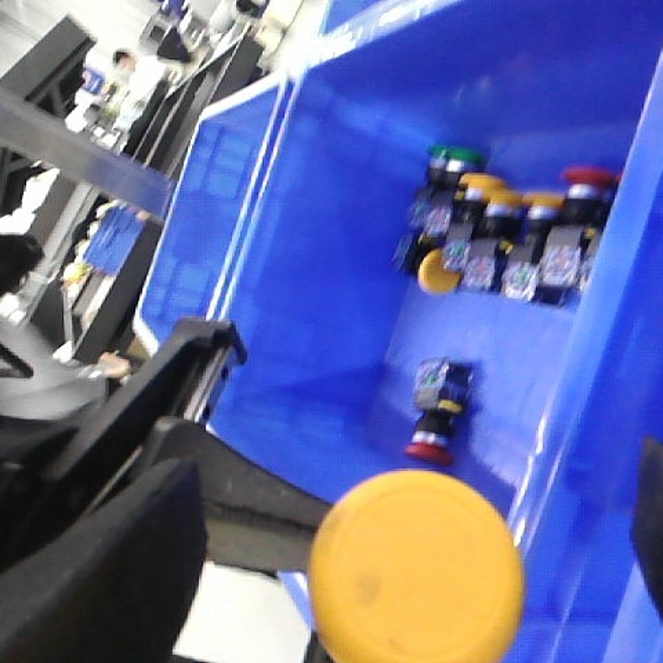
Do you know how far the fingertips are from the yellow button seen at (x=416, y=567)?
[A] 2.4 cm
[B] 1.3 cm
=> B
